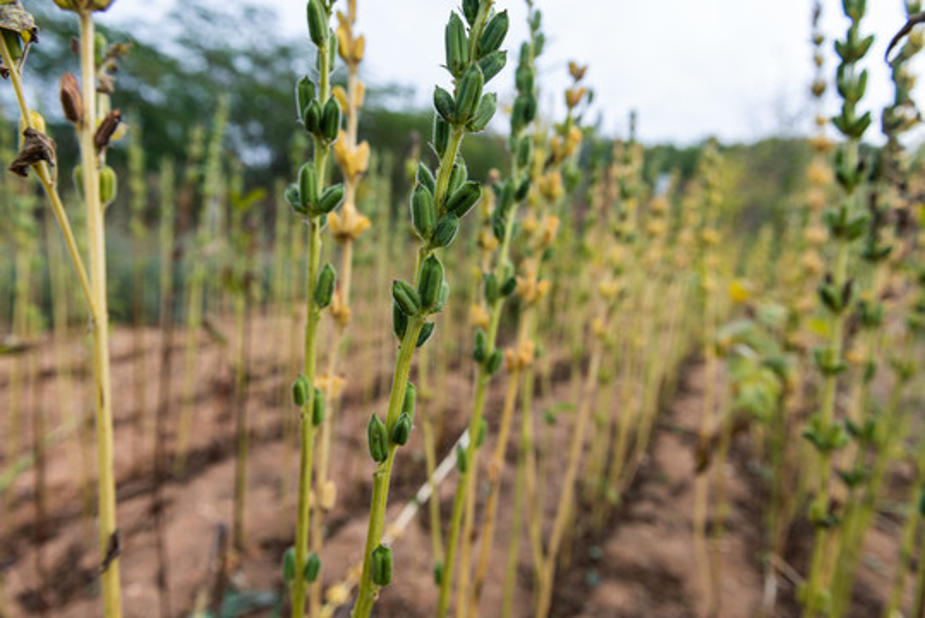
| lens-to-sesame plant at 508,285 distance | 408 mm |
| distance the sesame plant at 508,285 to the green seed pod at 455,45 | 182 mm |
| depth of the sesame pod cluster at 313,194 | 298 mm |
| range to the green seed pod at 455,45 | 257 mm |
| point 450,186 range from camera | 256 mm |
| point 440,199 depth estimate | 255 mm |
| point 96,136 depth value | 277 mm |
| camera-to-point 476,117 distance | 254 mm |
